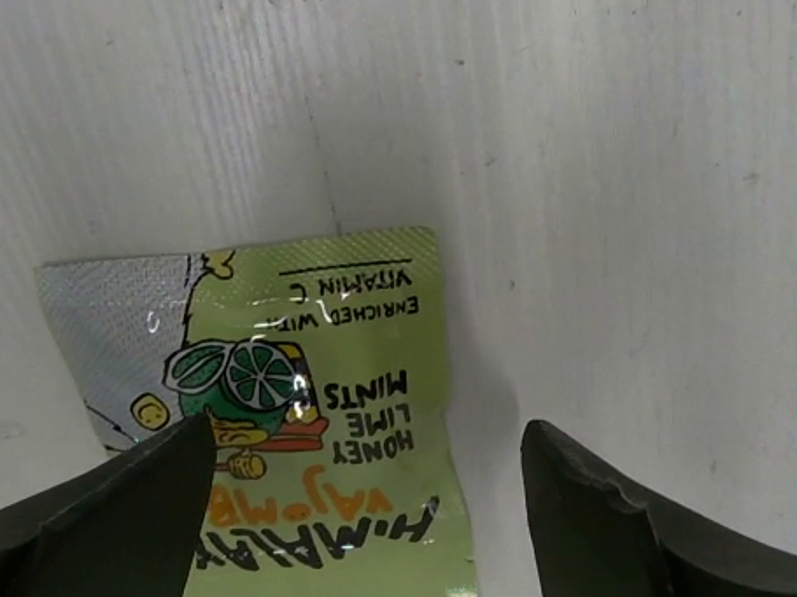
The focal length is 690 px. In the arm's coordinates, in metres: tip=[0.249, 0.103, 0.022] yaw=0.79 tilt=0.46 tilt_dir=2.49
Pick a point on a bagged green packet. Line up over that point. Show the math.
Bagged green packet: pixel (310, 349)
Going straight down, the gripper lands at: (367, 420)
Error right in the image ≈ -0.013 m
Error up in the image ≈ 0.017 m
Image right, in the arm's axes = (cos(yaw), sin(yaw)) = (cos(0.79), sin(0.79)) = (0.704, 0.710)
Image up, in the arm's axes = (-sin(yaw), cos(yaw)) = (-0.710, 0.704)
Move = error right * image right + error up * image up = -0.013 * (0.704, 0.710) + 0.017 * (-0.710, 0.704) = (-0.021, 0.003) m
New position = tip + move = (0.249, 0.103) + (-0.021, 0.003) = (0.228, 0.106) m
Distance to move = sqrt((-0.021)^2 + 0.003^2) = 0.021 m
Lined up before the move (within 0.02 m)? 0.021 >= 0.02, so no
